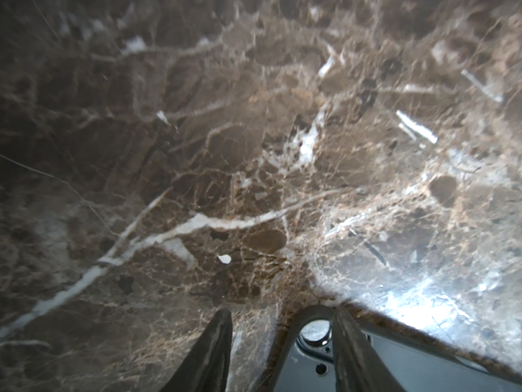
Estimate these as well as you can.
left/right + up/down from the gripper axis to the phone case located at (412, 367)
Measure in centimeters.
7.1 right / 4.1 down

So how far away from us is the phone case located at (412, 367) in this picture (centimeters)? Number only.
11.7

